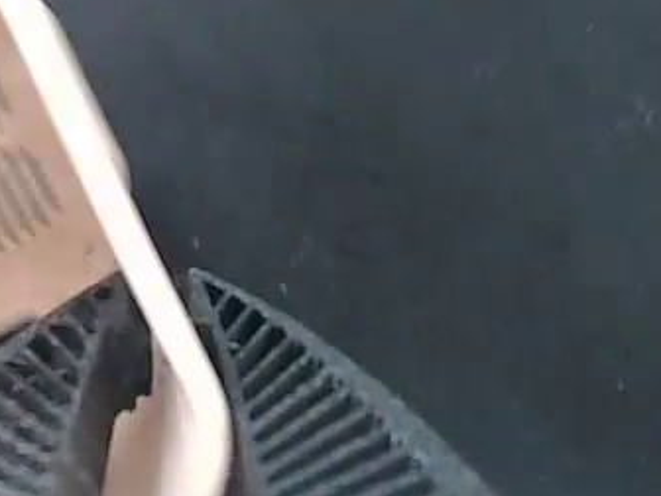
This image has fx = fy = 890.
From the viewpoint of this photo, pixel x=435, y=199 is 27 centimeters away.
Looking through the camera, pixel x=10, y=376 is about 11 centimeters away.
Weighing pixel x=113, y=319 against pixel x=351, y=351 for camera distance, the nearer is pixel x=113, y=319.
From where the picture was taken, pixel x=620, y=477 is about 24 centimeters away.
Looking through the camera, pixel x=457, y=410 is about 24 centimeters away.
Pixel x=612, y=435 has a depth from the camera of 24 centimeters.
